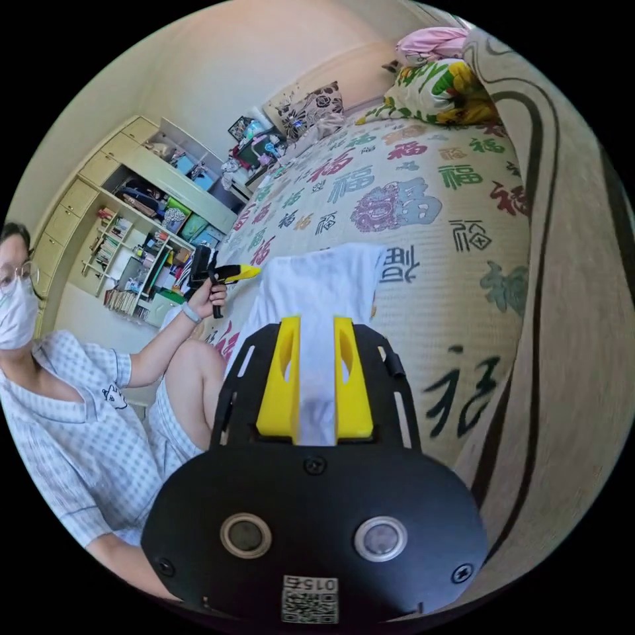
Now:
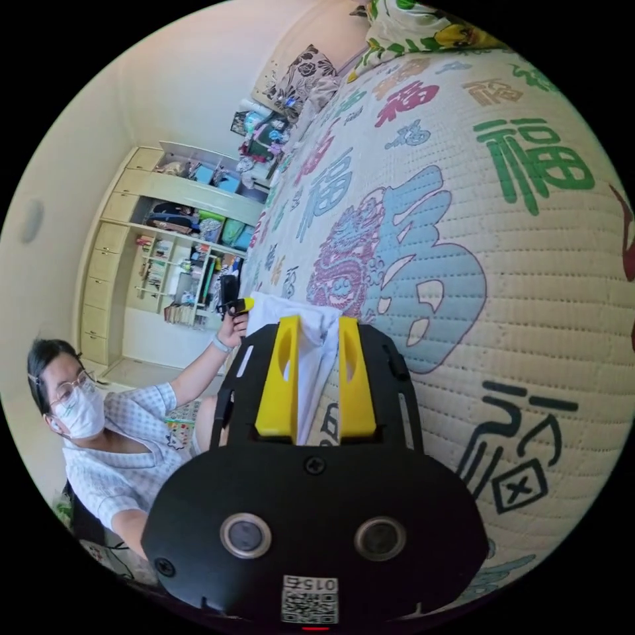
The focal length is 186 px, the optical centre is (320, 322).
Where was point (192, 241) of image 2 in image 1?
[153, 225]
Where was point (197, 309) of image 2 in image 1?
[140, 299]
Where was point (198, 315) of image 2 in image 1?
[139, 305]
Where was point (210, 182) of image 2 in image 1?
[187, 174]
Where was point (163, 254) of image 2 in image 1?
[119, 233]
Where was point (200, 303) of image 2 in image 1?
[144, 293]
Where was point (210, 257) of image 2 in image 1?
[166, 247]
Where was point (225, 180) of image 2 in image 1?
[202, 177]
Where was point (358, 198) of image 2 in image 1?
[382, 185]
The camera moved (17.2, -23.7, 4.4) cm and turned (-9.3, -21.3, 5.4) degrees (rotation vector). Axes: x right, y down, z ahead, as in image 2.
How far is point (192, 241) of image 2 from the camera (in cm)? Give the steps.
Same point in image 1: (153, 225)
Lens distortion: too large to triangulate
Depth by eye ≈ 190.8 cm
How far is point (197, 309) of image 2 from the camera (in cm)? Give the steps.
Same point in image 1: (140, 299)
Lens distortion: too large to triangulate
Depth by eye ≈ 214.0 cm
